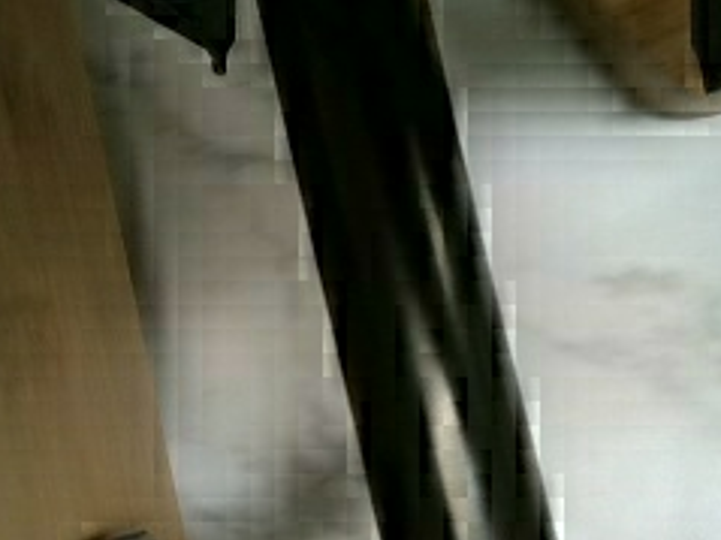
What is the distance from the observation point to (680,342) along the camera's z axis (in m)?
0.207

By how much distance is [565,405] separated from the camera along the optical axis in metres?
0.207

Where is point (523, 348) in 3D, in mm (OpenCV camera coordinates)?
(35, 17, 207)

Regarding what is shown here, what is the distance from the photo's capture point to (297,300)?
0.208 m

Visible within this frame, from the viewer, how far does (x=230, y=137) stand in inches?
8.21

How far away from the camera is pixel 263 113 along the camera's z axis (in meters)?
0.209

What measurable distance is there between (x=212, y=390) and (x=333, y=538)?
42 mm

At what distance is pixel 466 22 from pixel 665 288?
0.072m

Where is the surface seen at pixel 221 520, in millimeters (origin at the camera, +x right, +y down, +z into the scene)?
(-31, 56, 207)

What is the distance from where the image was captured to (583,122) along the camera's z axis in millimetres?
208

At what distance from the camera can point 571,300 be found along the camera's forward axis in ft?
0.680

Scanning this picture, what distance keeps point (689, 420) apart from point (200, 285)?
109mm

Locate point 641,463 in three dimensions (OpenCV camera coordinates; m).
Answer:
(0.059, 0.041, 0.207)

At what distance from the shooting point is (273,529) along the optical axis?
20.7 cm

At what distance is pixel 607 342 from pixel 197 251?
0.092 meters

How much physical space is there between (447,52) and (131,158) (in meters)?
0.075

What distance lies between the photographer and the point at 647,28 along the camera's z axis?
0.625 ft
